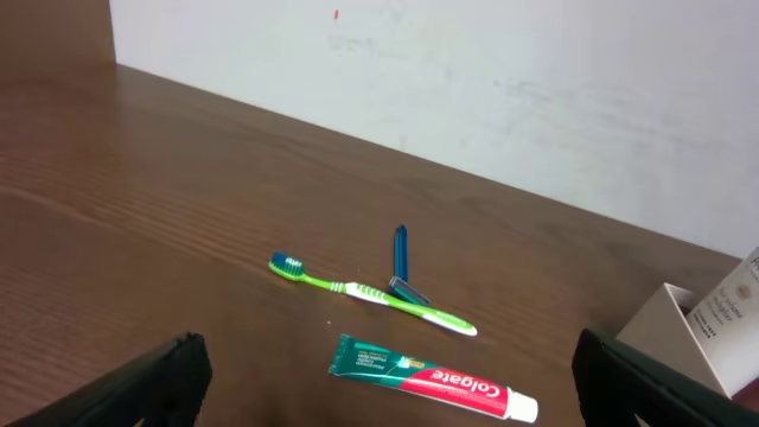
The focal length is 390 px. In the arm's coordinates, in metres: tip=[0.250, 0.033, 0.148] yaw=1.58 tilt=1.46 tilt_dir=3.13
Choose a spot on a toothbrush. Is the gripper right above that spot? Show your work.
Toothbrush: pixel (286, 266)
Going straight down, the gripper lands: below the picture
Error right in the picture ≈ -0.043 m
Error up in the picture ≈ 0.190 m
Picture right, in the arm's axes = (cos(yaw), sin(yaw)) = (cos(1.58), sin(1.58)) = (-0.009, 1.000)
Picture up, in the arm's axes = (-sin(yaw), cos(yaw)) = (-1.000, -0.009)
Move = error right × picture right + error up × picture up = -0.043 × (-0.009, 1.000) + 0.190 × (-1.000, -0.009) = (-0.190, -0.045) m
Goal = tip + move = (0.250, 0.033) + (-0.190, -0.045) = (0.060, -0.012) m
Distance to move = √((-0.190)² + (-0.045)²) = 0.195 m
Lined up (within 0.02 m)? 0.195 ≥ 0.02, so no
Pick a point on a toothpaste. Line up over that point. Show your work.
Toothpaste: pixel (364, 362)
Going straight down, the gripper lands: below the picture
Error right in the picture ≈ 0.029 m
Error up in the picture ≈ 0.109 m
Picture right, in the arm's axes = (cos(yaw), sin(yaw)) = (cos(1.58), sin(1.58)) = (-0.009, 1.000)
Picture up, in the arm's axes = (-sin(yaw), cos(yaw)) = (-1.000, -0.009)
Move = error right × picture right + error up × picture up = 0.029 × (-0.009, 1.000) + 0.109 × (-1.000, -0.009) = (-0.109, 0.028) m
Goal = tip + move = (0.250, 0.033) + (-0.109, 0.028) = (0.141, 0.061) m
Distance to move = √((-0.109)² + 0.028²) = 0.113 m
Lined up already (within 0.02 m)? 0.113 ≥ 0.02, so no
